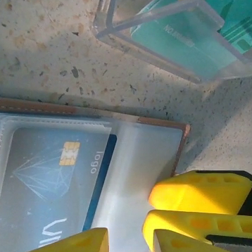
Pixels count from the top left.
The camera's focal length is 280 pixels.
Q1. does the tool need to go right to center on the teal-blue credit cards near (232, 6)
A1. yes

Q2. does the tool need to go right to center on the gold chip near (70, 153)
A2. no

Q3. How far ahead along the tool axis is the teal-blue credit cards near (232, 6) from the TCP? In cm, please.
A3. 7.5

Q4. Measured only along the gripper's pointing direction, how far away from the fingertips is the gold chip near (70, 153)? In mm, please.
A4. 34

